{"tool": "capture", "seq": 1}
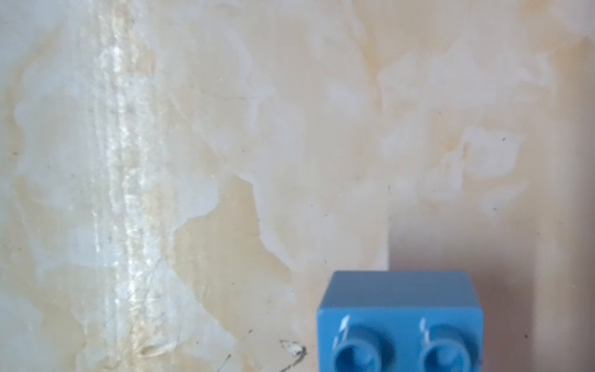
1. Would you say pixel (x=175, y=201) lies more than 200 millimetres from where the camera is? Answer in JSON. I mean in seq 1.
{"answer": false}
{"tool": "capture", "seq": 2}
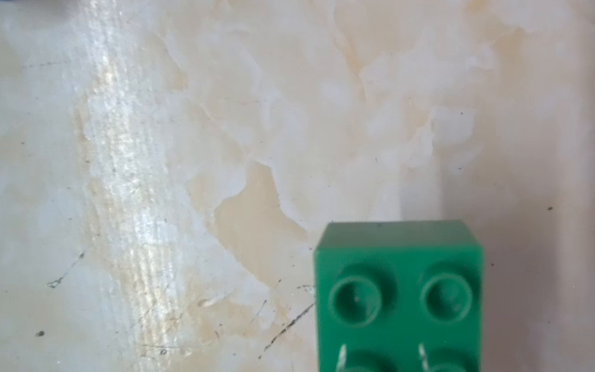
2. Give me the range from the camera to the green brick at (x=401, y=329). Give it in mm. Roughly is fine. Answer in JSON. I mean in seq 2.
{"answer_mm": 79}
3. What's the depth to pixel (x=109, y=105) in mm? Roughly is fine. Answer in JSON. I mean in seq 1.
{"answer_mm": 127}
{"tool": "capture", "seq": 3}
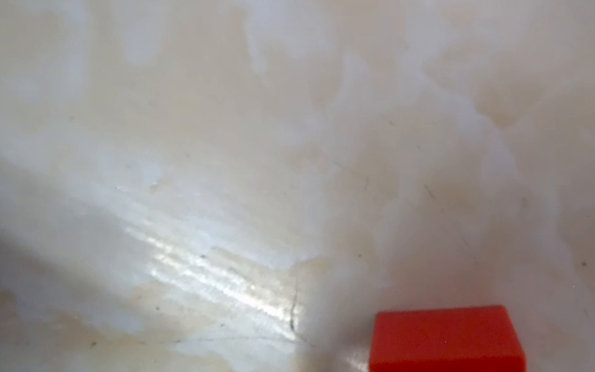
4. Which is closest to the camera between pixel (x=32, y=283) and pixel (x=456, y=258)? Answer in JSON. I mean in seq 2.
{"answer": "pixel (x=456, y=258)"}
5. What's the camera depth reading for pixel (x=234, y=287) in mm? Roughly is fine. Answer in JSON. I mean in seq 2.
{"answer_mm": 166}
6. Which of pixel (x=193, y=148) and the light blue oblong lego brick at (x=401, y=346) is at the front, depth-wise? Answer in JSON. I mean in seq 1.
{"answer": "light blue oblong lego brick at (x=401, y=346)"}
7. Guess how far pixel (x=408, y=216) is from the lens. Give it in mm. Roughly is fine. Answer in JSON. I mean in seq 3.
{"answer_mm": 96}
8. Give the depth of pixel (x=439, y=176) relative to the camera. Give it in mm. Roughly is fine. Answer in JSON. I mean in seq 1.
{"answer_mm": 116}
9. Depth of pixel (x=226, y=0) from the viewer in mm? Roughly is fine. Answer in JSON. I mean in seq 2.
{"answer_mm": 154}
